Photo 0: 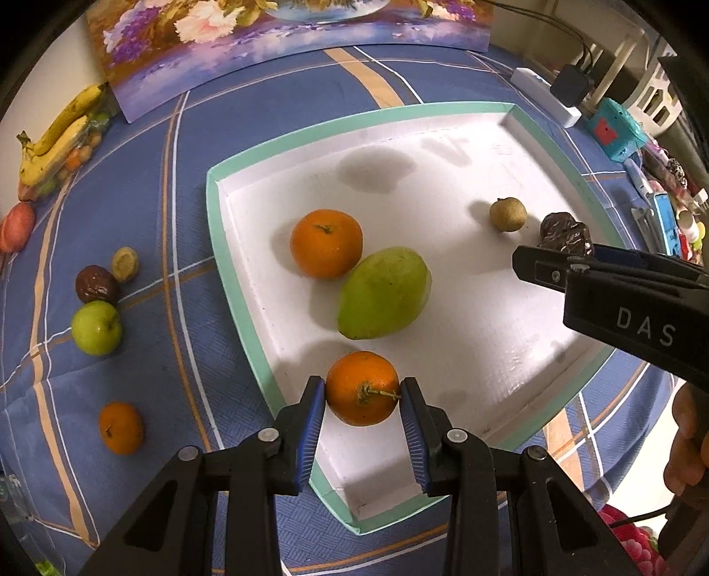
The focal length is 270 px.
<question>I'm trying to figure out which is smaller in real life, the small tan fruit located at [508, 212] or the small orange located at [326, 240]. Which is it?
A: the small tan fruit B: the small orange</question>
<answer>A: the small tan fruit</answer>
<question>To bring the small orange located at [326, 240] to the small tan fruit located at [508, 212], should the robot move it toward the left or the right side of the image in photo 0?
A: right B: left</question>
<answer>A: right</answer>
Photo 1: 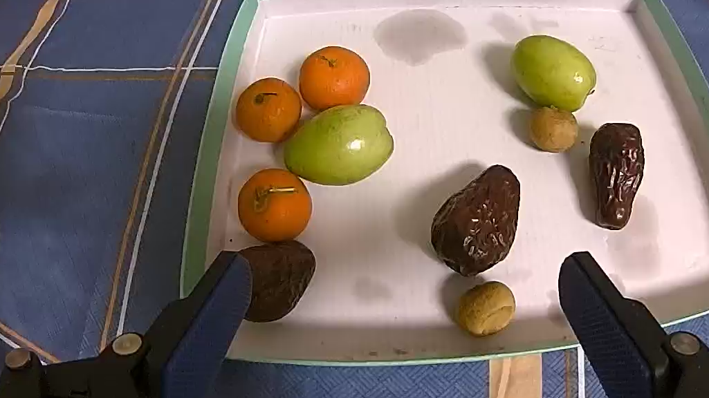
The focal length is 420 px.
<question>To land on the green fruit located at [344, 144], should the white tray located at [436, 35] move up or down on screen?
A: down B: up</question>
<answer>A: down</answer>
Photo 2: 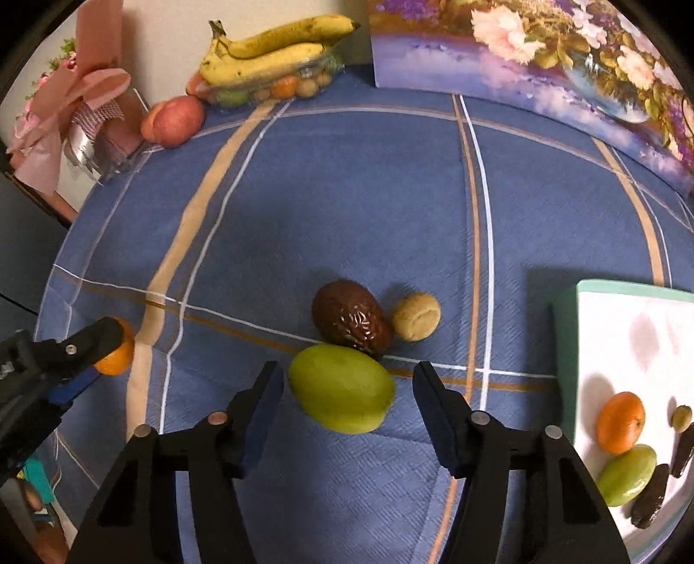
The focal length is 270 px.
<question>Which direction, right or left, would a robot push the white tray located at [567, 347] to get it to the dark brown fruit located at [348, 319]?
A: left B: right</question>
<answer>A: left</answer>
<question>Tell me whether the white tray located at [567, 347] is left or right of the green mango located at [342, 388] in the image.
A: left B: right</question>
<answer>B: right</answer>
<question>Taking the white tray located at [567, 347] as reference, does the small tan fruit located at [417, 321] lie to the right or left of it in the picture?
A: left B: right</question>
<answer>A: left</answer>
